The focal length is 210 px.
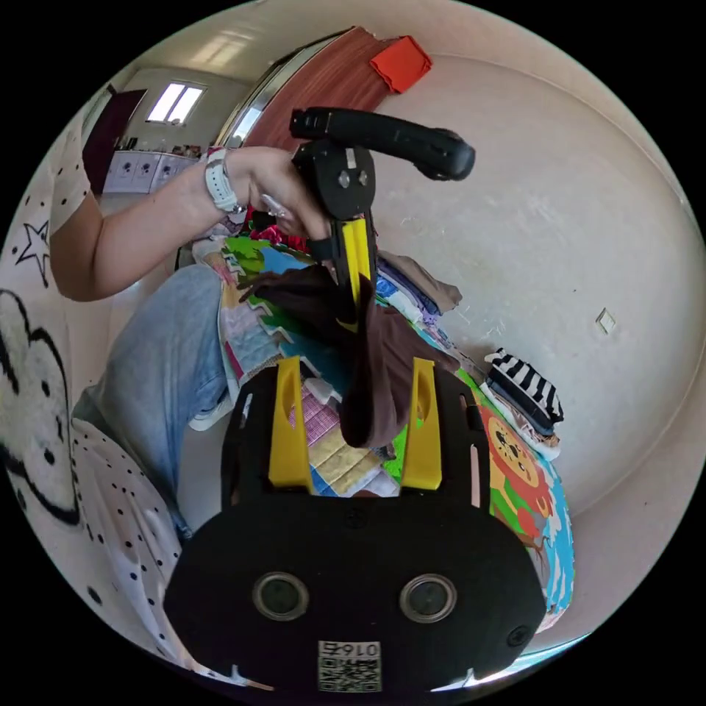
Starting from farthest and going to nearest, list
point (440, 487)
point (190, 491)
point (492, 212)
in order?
point (492, 212) → point (190, 491) → point (440, 487)

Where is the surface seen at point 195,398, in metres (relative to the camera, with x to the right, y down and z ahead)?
(-0.402, 0.094, 0.425)

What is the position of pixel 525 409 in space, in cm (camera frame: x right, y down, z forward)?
(73.5, 21.1, 70.8)

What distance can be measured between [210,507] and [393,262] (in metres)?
1.37

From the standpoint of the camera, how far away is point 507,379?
2.470 feet

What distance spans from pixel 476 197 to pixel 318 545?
5.309 ft

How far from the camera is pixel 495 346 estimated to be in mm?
1116

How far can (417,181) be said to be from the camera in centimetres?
111.4

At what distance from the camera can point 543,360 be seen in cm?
95.6

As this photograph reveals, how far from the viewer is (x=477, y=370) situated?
1.11m

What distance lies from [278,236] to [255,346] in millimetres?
619

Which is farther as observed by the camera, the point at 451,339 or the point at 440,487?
the point at 451,339

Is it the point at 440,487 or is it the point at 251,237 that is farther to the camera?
the point at 251,237

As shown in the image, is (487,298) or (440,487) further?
(487,298)

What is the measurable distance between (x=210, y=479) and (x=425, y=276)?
1.49 meters

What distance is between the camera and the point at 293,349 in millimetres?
378

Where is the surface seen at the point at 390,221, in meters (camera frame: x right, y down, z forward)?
(0.247, -1.014, 1.304)

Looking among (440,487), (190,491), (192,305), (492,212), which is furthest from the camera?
(492,212)

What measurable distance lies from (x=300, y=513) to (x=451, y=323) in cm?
138.7

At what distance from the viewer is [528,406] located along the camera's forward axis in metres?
0.70

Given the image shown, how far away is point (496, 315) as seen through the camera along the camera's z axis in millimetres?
1078

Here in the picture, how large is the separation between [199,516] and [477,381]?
1.36m

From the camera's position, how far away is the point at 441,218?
111.1 cm
